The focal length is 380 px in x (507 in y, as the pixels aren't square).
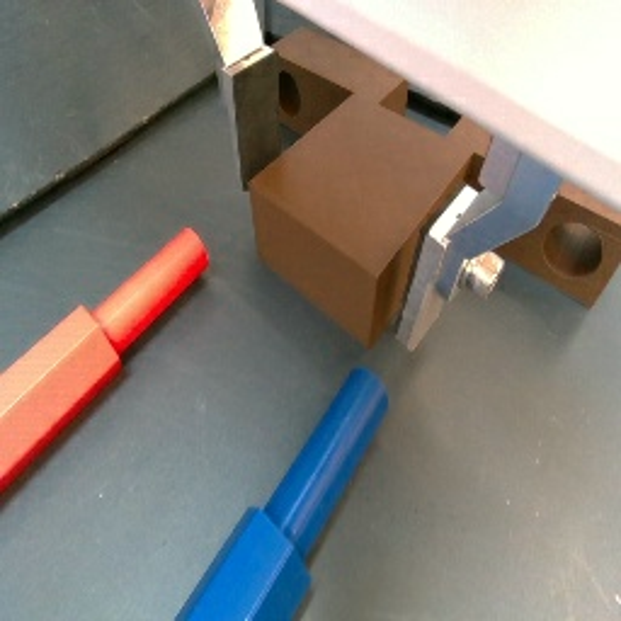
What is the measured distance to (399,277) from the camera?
0.138 metres

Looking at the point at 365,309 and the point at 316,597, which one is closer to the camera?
the point at 316,597

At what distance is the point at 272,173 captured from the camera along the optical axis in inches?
5.87

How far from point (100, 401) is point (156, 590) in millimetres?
56

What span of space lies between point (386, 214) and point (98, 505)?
11.9 cm

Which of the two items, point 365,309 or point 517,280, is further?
point 517,280

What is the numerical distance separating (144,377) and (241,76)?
9.6 cm

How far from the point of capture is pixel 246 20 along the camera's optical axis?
0.490 ft

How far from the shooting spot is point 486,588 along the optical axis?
0.340 ft

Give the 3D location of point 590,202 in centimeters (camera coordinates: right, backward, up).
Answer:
(10.4, -13.5, 3.0)

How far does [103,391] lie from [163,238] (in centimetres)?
6.3

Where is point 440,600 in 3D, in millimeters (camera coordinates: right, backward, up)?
(37, -102, -59)

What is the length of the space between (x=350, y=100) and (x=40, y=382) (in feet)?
0.490

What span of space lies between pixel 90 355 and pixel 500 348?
0.146 metres

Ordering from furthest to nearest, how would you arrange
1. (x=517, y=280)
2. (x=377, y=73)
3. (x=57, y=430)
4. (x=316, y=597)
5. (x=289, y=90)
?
1. (x=289, y=90)
2. (x=377, y=73)
3. (x=517, y=280)
4. (x=57, y=430)
5. (x=316, y=597)

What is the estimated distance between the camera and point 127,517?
0.115 m

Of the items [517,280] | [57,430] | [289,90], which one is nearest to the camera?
[57,430]

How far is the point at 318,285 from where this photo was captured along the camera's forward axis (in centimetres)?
14.6

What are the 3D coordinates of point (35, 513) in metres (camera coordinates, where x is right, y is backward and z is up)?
(-0.083, -0.116, -0.046)

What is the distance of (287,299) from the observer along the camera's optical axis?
157 mm

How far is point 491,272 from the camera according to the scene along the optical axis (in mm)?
119

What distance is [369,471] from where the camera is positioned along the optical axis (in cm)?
12.1
